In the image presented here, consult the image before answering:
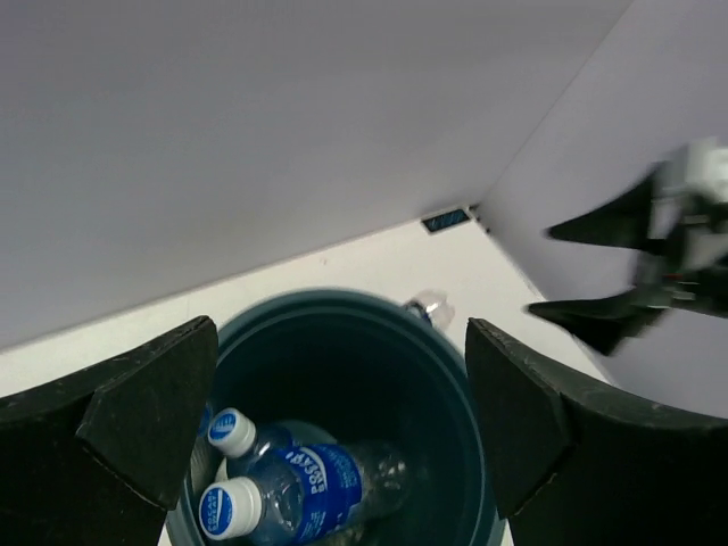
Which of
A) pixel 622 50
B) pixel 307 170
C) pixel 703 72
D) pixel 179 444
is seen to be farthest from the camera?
pixel 622 50

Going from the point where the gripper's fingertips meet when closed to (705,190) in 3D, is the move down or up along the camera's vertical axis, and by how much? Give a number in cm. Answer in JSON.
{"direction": "up", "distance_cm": 6.8}

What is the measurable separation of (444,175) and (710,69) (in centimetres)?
35.0

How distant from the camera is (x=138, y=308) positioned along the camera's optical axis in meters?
0.54

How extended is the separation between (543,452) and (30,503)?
8.7 cm

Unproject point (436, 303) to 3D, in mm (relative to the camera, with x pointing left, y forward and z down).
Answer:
(-111, 615, 35)

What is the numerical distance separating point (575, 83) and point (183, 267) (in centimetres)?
62.4

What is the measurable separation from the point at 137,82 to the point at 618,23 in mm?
626

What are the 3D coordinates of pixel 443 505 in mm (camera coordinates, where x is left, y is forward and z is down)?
(-67, 340, 175)

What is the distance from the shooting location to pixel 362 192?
61.5 cm

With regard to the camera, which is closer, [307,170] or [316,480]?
[316,480]

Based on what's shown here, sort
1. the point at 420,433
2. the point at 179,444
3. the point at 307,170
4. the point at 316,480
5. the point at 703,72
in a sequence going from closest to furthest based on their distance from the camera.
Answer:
the point at 179,444 < the point at 316,480 < the point at 420,433 < the point at 307,170 < the point at 703,72

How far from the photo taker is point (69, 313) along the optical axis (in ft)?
1.59

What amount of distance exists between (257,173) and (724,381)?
0.70 meters

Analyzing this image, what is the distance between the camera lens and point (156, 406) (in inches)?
4.12

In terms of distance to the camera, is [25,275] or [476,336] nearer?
[476,336]

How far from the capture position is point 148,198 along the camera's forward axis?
1.364ft

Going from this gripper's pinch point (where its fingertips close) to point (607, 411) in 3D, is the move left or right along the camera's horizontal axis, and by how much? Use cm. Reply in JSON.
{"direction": "right", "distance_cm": 4.6}

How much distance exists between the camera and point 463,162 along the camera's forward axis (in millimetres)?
704

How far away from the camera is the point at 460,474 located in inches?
13.29

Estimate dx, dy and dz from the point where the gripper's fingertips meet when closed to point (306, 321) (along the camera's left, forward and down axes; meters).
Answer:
(0.033, 0.201, 0.018)

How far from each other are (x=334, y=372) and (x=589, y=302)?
22.4 centimetres

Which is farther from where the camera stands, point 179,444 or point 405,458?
point 405,458

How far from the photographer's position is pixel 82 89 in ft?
1.00

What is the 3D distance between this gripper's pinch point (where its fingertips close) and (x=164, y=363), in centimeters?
5.8

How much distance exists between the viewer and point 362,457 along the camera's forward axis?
14.34 inches

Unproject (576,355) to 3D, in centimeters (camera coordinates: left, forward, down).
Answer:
(-35.7, 71.9, 12.7)
